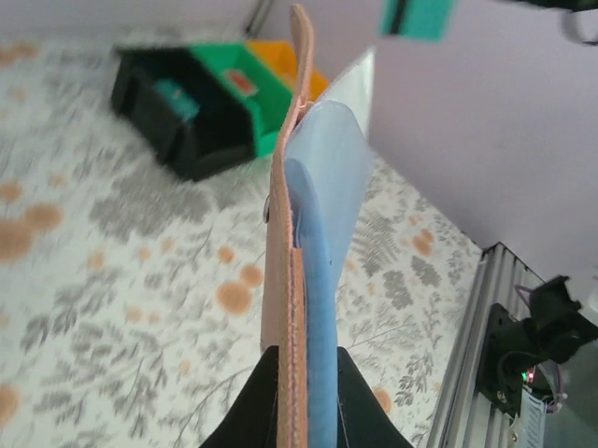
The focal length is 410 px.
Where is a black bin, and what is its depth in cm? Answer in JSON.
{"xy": [211, 120], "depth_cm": 57.0}
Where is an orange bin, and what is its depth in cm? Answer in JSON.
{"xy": [274, 51], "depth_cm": 72.1}
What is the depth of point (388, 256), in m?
0.631
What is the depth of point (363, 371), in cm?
46.7
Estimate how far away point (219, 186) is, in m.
0.534
